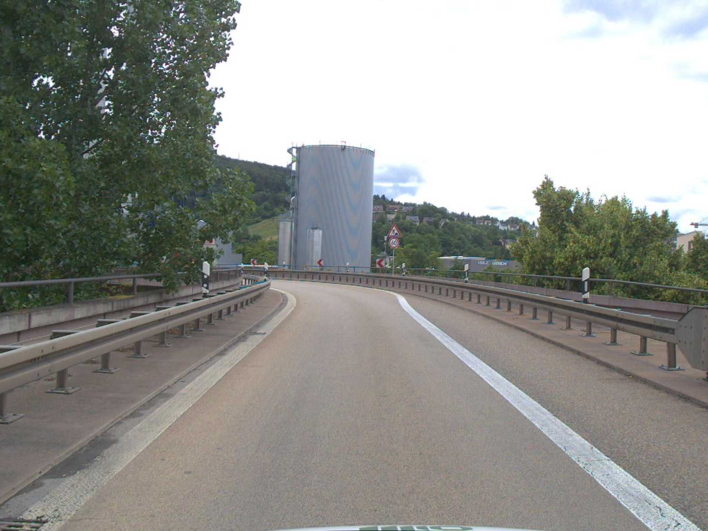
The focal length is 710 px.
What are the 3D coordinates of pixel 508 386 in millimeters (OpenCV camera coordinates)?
(1958, 1456, 9010)

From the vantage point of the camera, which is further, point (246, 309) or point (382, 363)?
point (246, 309)

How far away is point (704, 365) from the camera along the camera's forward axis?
8925mm

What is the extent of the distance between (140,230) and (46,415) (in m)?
8.06

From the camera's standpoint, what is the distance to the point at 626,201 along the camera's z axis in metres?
30.0

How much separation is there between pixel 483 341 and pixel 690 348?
4.98 meters

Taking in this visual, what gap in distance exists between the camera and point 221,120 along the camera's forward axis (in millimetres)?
15074

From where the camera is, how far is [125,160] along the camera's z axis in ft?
52.0

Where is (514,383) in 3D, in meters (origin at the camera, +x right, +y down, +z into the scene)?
(2.05, 1.43, 9.05)

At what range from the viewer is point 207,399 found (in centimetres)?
787

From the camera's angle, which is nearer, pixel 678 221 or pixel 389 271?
pixel 678 221

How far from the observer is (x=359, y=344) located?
13.2m

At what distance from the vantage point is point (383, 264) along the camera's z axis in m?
43.3

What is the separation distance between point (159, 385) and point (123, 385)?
0.41 meters

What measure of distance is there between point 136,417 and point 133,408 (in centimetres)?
24

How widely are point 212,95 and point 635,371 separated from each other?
925cm

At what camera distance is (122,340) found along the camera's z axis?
8278 millimetres

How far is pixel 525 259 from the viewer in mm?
29848

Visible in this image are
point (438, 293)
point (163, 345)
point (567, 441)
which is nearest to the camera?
point (567, 441)

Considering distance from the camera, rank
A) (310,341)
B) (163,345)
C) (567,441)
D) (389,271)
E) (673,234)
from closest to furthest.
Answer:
1. (567,441)
2. (163,345)
3. (310,341)
4. (673,234)
5. (389,271)

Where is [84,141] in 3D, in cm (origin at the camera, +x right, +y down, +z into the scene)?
(-514, -225, 1379)

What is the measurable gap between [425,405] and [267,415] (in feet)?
5.70
